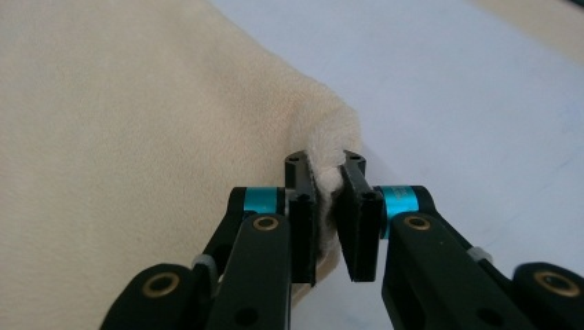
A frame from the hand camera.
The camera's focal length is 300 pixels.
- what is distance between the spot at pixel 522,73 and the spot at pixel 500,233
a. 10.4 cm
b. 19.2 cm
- a.
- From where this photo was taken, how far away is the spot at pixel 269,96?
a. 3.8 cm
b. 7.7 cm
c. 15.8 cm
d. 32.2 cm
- c.
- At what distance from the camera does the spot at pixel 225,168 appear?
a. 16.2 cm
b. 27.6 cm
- a.
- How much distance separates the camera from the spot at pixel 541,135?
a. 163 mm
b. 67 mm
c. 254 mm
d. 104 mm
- a.
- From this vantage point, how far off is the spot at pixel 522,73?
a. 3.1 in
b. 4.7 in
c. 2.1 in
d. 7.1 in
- d.
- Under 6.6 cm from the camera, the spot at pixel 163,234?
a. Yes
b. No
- b.
